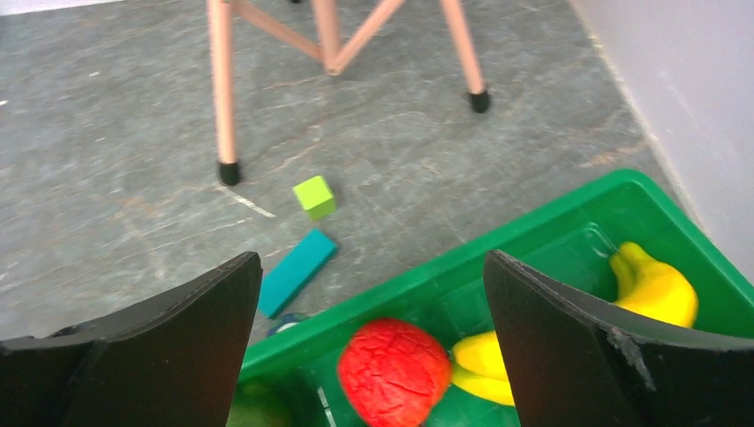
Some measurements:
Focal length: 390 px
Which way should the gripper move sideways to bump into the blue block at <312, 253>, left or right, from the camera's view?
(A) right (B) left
B
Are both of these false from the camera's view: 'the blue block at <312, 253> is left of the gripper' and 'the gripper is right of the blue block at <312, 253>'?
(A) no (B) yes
A
